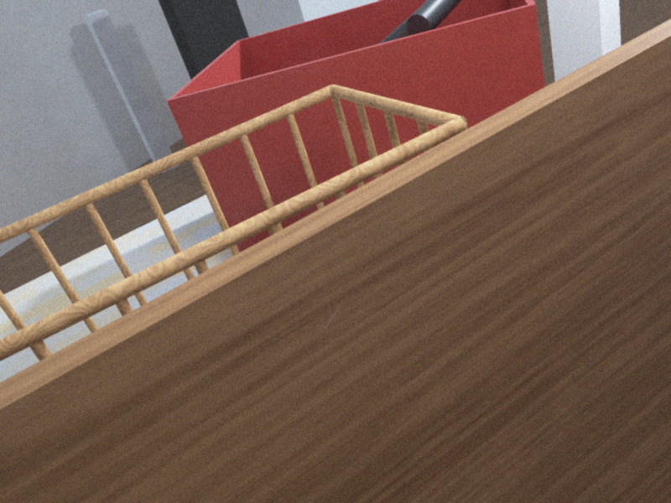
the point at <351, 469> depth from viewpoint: 33.6 centimeters
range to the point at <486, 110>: 58.7 centimeters
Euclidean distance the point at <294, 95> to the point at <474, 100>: 18.1 centimeters
